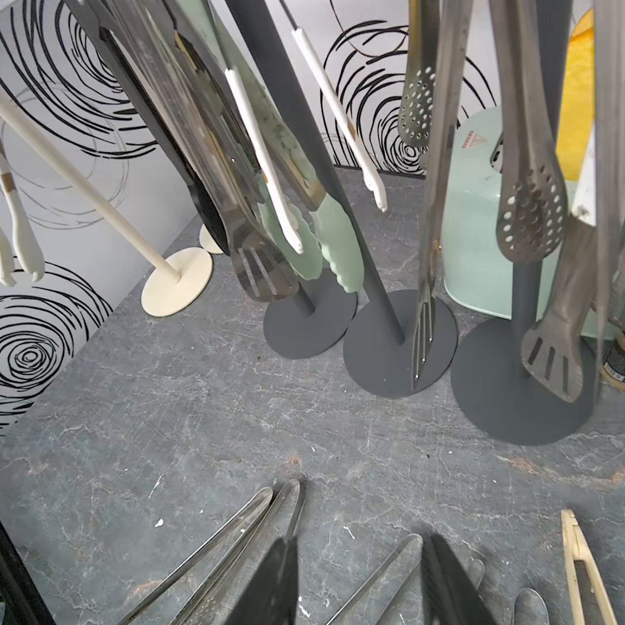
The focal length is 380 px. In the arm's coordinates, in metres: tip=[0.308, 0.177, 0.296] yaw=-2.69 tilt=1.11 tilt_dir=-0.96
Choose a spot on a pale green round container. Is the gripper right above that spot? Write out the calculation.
Pale green round container: at (477, 267)
Where the gripper would land: (462, 608)
Offset right in the image ≈ 0.061 m
Offset up in the image ≈ 0.259 m
Image right, in the arm's axes = (cos(yaw), sin(yaw)) = (cos(-2.69), sin(-2.69)) = (-0.900, -0.436)
Image up, in the arm's axes = (-sin(yaw), cos(yaw)) = (0.436, -0.900)
Move = offset right × image right + offset up × image up = 0.061 × (-0.900, -0.436) + 0.259 × (0.436, -0.900) = (0.058, -0.260) m
Goal = tip + move = (0.308, 0.177) + (0.058, -0.260) = (0.366, -0.083) m
Distance to move = √(0.058² + (-0.260)²) = 0.266 m
Lined up (within 0.02 m)? 0.266 ≥ 0.02, so no
